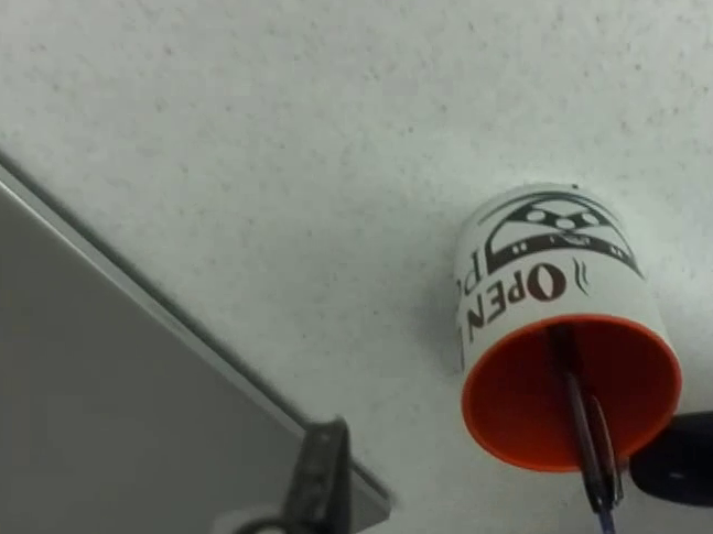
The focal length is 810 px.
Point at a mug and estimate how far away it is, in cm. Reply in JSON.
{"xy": [554, 300], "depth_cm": 28.2}
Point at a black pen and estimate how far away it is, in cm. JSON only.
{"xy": [586, 442], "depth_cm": 32.2}
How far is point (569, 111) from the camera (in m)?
0.333
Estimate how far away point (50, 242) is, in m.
0.355
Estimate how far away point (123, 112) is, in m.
0.336
